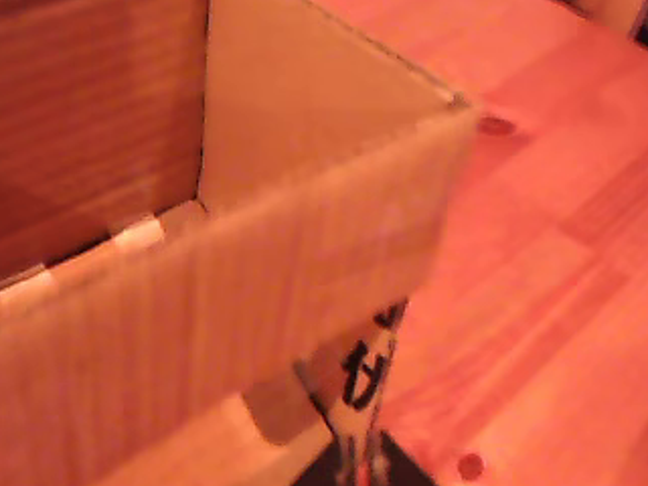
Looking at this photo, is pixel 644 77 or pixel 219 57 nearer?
pixel 219 57

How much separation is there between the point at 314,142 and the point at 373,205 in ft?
0.196

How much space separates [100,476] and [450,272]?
0.252m

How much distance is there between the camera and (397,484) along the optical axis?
10.9cm

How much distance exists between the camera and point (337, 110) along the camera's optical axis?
0.883ft

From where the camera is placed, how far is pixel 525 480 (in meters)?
0.362

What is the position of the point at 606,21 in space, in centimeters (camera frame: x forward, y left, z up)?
(67.2, -20.6, 16.2)

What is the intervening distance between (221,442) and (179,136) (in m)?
0.110

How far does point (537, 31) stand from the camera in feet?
1.997

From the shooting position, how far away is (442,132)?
0.747 ft

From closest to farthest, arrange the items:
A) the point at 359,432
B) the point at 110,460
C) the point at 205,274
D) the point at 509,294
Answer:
the point at 205,274, the point at 110,460, the point at 359,432, the point at 509,294

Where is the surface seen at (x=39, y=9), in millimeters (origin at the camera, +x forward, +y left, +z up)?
(252, 78, 64)

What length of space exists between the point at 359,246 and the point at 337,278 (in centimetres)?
1.1

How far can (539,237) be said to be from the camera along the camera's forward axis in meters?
0.465

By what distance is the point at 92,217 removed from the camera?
319 millimetres

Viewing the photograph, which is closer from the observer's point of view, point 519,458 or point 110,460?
point 110,460

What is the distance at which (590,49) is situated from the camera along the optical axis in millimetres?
601

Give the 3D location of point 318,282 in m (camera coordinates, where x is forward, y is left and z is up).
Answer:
(0.238, 0.001, -0.010)

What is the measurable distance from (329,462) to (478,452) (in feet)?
0.873

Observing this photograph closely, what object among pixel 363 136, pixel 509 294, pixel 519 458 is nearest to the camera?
pixel 363 136

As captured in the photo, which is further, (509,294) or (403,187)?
(509,294)

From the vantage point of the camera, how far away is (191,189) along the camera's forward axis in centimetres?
34.7

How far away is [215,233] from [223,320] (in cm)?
3.2
